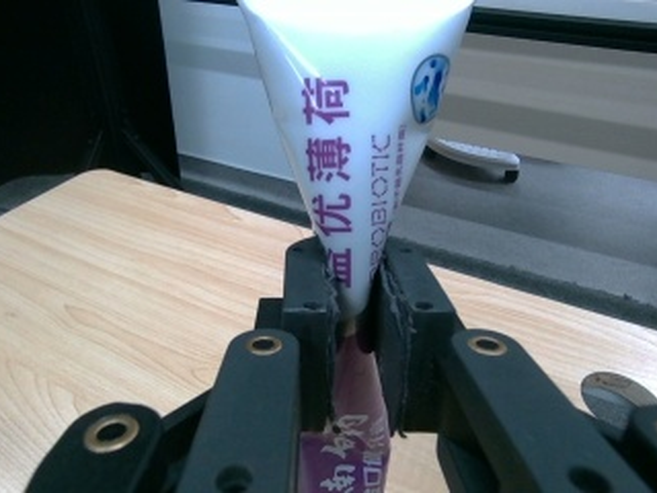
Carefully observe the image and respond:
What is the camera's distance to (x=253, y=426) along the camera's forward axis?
0.05 m

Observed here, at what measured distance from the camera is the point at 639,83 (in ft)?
3.49

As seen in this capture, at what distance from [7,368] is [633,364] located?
43.4 cm

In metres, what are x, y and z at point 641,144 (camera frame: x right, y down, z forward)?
(0.773, -0.252, 1.130)

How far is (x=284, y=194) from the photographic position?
1587 millimetres

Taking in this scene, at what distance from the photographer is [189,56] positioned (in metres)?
1.44

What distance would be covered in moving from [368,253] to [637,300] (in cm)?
146.5

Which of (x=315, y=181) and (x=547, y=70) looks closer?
(x=315, y=181)

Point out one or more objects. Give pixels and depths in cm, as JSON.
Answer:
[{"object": "sachet", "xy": [352, 132], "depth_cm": 7.4}]

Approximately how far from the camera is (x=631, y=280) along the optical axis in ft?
4.39

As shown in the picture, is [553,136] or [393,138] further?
[553,136]

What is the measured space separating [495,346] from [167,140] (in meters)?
1.38

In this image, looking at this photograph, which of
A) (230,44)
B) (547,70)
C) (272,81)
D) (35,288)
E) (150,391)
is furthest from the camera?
(230,44)

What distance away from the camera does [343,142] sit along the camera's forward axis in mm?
75

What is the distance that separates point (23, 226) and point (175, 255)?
16.2cm

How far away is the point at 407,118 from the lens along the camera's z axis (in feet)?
0.24

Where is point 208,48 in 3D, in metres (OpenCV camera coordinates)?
(-0.382, -0.630, 1.398)

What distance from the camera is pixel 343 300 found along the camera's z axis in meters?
0.09
